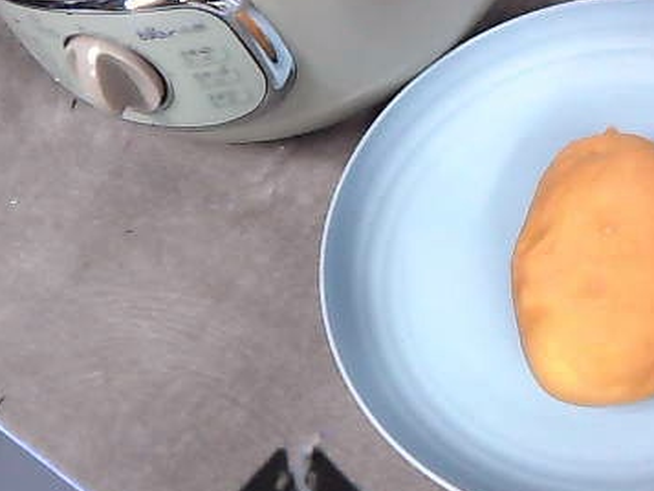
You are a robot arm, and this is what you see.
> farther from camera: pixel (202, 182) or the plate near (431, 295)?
pixel (202, 182)
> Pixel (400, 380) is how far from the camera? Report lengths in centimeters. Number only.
30.9
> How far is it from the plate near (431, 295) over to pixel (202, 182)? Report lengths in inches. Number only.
5.0
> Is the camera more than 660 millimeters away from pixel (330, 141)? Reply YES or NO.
NO
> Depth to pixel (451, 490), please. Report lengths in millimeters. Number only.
276
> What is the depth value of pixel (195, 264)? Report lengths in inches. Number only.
14.6
